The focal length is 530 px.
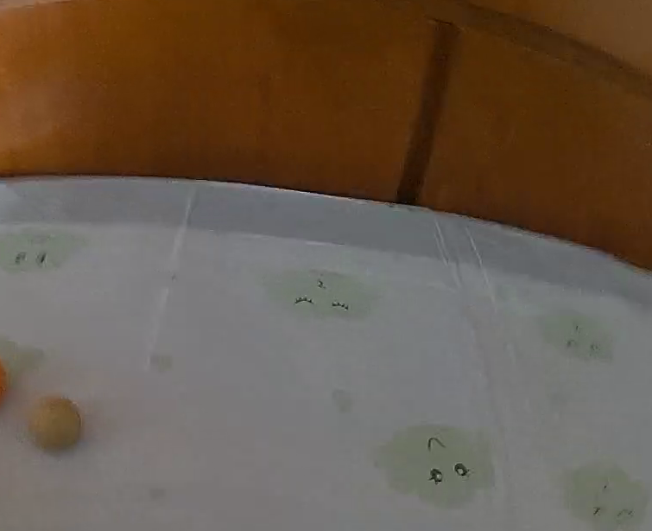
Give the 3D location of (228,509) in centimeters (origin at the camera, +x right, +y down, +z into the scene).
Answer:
(-3.8, 9.8, 19.6)

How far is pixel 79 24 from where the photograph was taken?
32.5 centimetres

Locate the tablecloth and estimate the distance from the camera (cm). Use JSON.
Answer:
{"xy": [287, 424], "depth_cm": 23.5}

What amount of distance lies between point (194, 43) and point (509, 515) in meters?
0.34

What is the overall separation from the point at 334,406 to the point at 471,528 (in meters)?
0.09

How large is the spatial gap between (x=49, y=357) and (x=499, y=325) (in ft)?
0.86

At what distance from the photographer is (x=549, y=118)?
1.264 feet

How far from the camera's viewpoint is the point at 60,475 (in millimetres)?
190

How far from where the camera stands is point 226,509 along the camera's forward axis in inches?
7.69

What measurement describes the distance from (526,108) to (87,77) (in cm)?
32.1

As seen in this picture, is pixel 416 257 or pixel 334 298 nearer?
pixel 334 298

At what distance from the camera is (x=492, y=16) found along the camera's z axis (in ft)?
1.11

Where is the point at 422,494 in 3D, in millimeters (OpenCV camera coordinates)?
(47, 98, 221)

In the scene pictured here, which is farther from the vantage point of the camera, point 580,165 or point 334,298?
point 580,165

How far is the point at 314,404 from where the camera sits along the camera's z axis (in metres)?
0.25

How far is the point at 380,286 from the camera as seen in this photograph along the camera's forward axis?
0.33 meters

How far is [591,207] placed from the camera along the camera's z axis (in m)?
0.43

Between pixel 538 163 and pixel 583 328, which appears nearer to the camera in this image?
pixel 583 328
